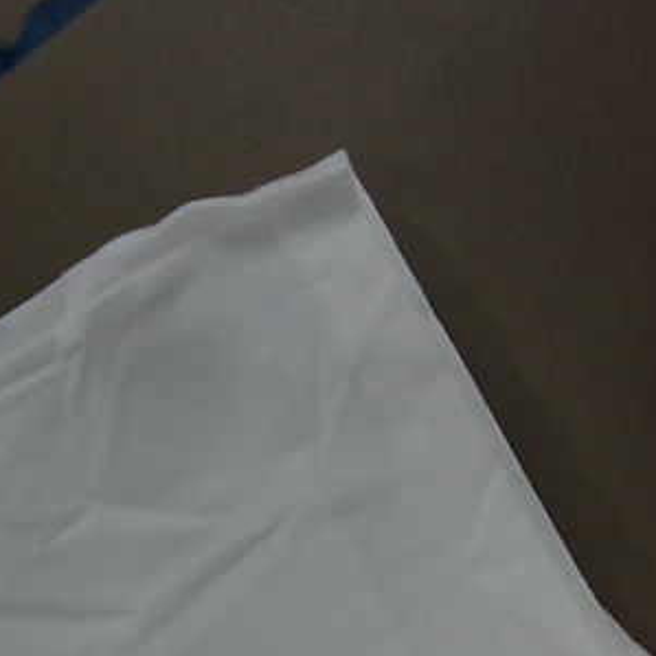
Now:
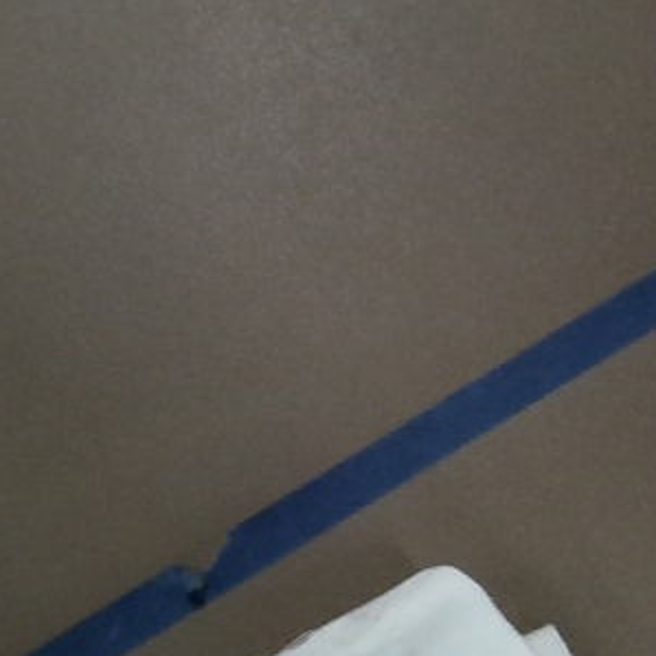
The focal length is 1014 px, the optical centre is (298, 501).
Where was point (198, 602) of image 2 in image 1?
[9, 64]
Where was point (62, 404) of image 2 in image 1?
out of view
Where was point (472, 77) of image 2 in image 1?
out of view
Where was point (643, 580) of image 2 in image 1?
[308, 9]
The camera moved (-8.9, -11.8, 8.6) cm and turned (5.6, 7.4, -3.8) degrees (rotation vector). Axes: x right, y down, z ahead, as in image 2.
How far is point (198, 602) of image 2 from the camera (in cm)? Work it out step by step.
Same point in image 1: (9, 64)
Lens distortion: small
With the camera's turn undone = (9, 64) rotated by (-5.6, -7.4, 3.8) degrees = (-97, 139)
Shift in y = 139 - 602 = -463 px
Pixels from centre = 139 - 501 = -362 px
Depth = (focal length * move down - pixels from centre * move ahead) / shift = (1014 * (-11.8) - (-362) * 8.6) / (-463) = (-11965.2 - (-3113.2)) / (-463) = -8852 / (-463) = 19.1 cm
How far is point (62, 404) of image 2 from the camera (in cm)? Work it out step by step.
Same point in image 1: out of view, so can't triangulate
Estimated depth: about 19.8 cm
